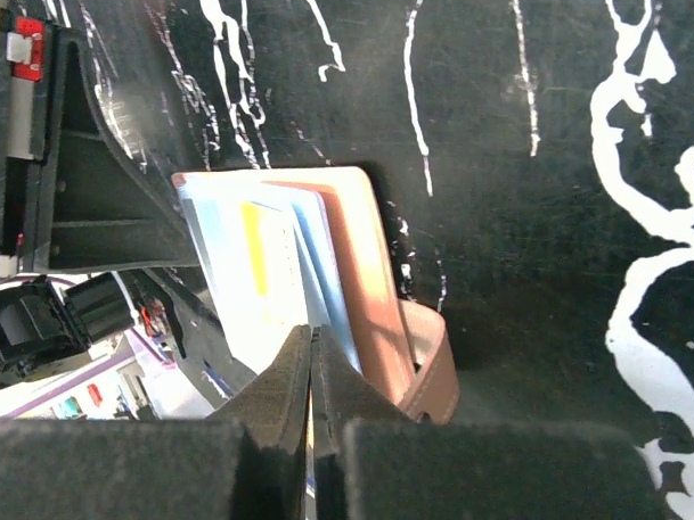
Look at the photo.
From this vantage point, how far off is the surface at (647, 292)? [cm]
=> 9.0 cm.
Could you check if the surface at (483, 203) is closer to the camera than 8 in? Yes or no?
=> Yes.
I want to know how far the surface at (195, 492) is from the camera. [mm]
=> 30 mm.
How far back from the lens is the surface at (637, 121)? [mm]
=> 79 mm.
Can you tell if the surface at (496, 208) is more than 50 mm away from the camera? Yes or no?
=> Yes.
